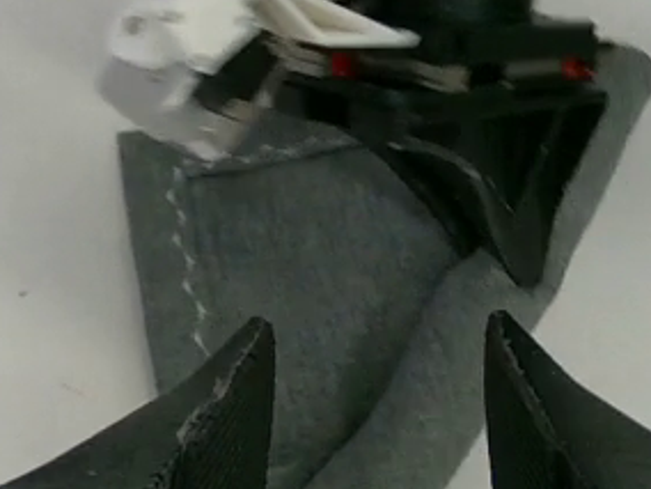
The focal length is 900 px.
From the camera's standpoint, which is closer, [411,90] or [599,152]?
[411,90]

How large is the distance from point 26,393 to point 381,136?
180 millimetres

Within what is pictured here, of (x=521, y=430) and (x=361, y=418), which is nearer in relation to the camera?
(x=521, y=430)

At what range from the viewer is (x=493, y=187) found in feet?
0.988

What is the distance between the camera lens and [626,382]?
1.131ft

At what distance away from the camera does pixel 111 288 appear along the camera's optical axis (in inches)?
14.47

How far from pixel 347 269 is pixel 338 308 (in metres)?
0.017

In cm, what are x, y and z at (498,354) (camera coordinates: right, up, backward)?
(2.6, -1.6, -13.2)

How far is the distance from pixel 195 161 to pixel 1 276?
0.092 m

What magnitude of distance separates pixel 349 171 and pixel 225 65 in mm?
169

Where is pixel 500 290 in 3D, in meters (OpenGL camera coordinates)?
(0.066, -0.017, -0.337)

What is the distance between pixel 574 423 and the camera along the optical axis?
0.328 feet

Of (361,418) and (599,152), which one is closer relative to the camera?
(361,418)

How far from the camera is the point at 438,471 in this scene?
31.4cm

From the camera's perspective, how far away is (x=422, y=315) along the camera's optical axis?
0.348 meters

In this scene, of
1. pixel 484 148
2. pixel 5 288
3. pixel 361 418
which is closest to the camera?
pixel 484 148

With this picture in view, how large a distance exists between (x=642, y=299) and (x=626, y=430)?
0.916ft

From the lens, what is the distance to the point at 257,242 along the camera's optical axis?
0.376 metres

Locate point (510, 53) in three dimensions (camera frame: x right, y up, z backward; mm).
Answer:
(55, 57, -264)

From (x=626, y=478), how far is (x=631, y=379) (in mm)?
278

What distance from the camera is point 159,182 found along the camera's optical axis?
387 millimetres

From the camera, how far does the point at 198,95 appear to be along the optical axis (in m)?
0.223

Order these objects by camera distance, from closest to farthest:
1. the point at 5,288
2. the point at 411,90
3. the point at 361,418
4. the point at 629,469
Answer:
the point at 629,469, the point at 411,90, the point at 361,418, the point at 5,288
